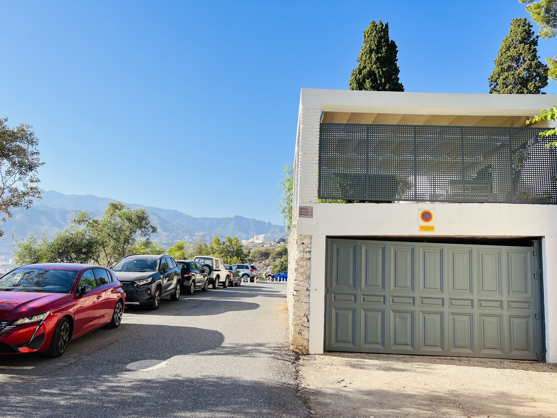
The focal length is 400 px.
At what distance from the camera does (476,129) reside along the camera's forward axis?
8516 millimetres

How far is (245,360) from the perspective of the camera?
22.2 ft

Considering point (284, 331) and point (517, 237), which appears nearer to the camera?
point (517, 237)

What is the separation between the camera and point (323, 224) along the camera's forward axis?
7898 mm

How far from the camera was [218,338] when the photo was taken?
27.8ft

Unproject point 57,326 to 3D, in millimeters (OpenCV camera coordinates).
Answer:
(-3539, 1887, 6359)

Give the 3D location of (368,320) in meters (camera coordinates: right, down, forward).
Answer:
(1.78, 2.22, 7.89)

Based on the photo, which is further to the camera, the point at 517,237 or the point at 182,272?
the point at 182,272

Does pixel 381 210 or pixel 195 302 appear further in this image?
pixel 195 302

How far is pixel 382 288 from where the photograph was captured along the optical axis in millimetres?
7980

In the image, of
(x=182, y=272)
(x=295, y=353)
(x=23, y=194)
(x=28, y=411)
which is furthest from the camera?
(x=182, y=272)

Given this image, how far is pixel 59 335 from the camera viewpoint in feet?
21.0

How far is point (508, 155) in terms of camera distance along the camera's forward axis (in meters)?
8.41

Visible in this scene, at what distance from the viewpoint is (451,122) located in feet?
34.5

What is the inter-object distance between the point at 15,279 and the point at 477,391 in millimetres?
8012

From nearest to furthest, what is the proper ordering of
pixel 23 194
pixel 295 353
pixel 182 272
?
pixel 295 353
pixel 23 194
pixel 182 272

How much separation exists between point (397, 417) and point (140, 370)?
3694 millimetres

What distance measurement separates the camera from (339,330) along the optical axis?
7.86 m

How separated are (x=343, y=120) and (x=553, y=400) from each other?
25.9 ft

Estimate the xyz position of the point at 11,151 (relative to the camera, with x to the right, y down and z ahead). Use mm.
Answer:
(-9156, -1980, 13641)

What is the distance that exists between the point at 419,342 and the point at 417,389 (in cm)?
221

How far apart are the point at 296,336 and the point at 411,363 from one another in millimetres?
2157

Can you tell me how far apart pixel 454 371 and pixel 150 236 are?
27658mm
